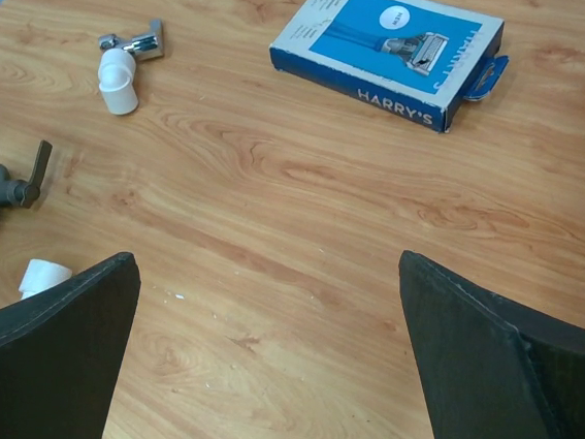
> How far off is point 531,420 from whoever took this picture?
Point 531,420 sits about 3.0 inches away.
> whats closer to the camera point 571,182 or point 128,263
Looks like point 128,263.
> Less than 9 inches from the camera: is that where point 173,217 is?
No
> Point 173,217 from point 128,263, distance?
It's about 11.3 inches.
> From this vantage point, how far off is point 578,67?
15.8 inches, roughly.
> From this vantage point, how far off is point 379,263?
I'd say 14.2 inches.
